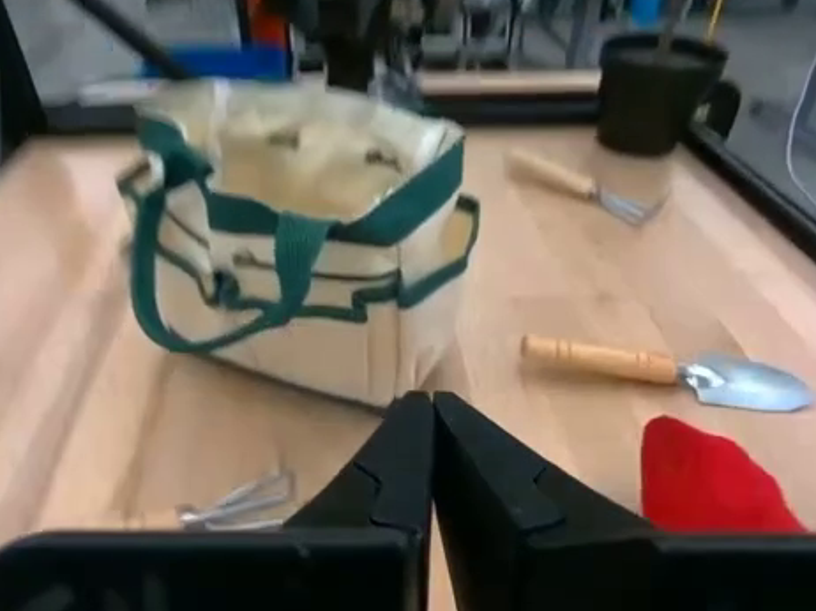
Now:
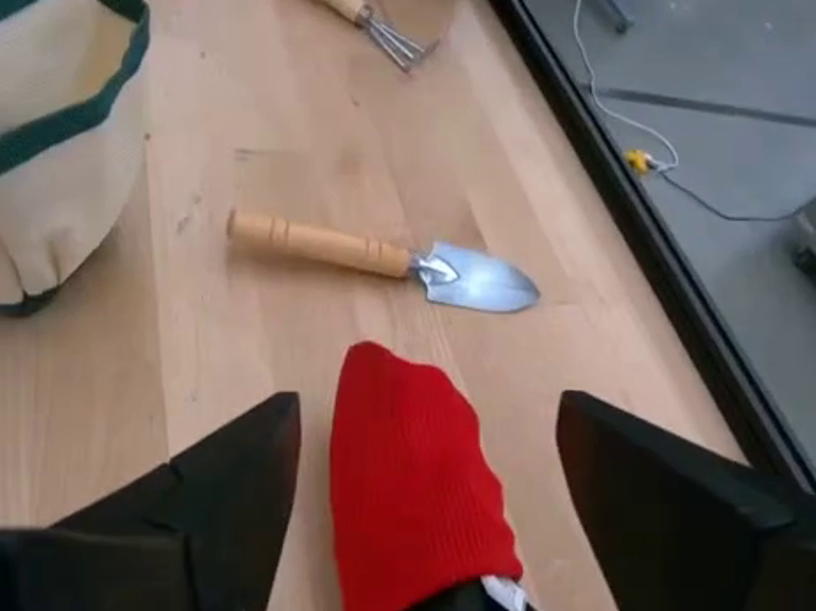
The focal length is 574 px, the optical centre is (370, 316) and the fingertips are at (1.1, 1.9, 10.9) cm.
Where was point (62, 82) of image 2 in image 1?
[439, 251]
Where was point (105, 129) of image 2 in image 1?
[464, 276]
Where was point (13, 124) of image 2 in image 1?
[423, 275]
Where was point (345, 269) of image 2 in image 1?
[619, 379]
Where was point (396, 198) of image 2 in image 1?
[652, 324]
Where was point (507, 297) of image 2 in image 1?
[782, 398]
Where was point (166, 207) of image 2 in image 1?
[469, 340]
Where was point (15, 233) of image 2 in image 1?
[408, 347]
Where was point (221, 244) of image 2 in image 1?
[514, 364]
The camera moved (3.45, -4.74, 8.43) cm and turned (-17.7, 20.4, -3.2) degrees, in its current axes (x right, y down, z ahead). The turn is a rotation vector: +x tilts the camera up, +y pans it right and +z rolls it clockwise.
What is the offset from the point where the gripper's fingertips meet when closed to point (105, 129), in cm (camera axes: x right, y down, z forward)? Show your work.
Match in image 1: (464, 276)
Lens distortion: small
With the camera's turn undone = (464, 276) rotated by (17.7, -20.4, 3.2) degrees = (263, 85)
Parallax in x = 263 - 105 = 158 px
Pixels from centre = 263 - 370 = -107 px
Depth = (focal length * move right - pixels from centre * move ahead) / parallax = (574 * 3.45 - (-107) * 8.43) / 158 = (1980.3 - (-902.01)) / 158 = 2882.31 / 158 = 18.2 cm
Right of the camera = (x - centre x) * depth / focal length = (105 - 370) * 18.2 / 574 = -8.4 cm
Down from the camera = (y - centre y) * depth / focal length = (129 - 316) * 18.2 / 574 = -5.9 cm
Offset = (right, down, depth) - fingertips = (-8.4, -5.9, 18.2) - (1.1, 1.9, 10.9) = (-9.5, -7.8, 7.3) cm
Would closing now pinch that exact spot? no
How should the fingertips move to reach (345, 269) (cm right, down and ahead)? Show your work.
Match in image 1: (619, 379)
Lens distortion: small
With the camera's turn undone = (619, 379) rotated by (17.7, -20.4, 3.2) degrees = (402, 208)
Parallax in y = 208 - 269 = -61 px
Pixels from centre = 208 - 316 = -108 px
Depth = (focal length * move down - pixels from centre * move ahead) / parallax = (574 * (-4.74) - (-108) * 8.43) / (-61) = (-2720.76 - (-910.44)) / (-61) = -1810.32 / (-61) = 29.7 cm
Right of the camera = (x - centre x) * depth / focal length = (345 - 370) * 29.7 / 574 = -1.3 cm
Down from the camera = (y - centre y) * depth / focal length = (269 - 316) * 29.7 / 574 = -2.4 cm
Offset = (right, down, depth) - fingertips = (-1.3, -2.4, 29.7) - (1.1, 1.9, 10.9) = (-2.4, -4.3, 18.8) cm
Would closing now pinch that exact spot? no
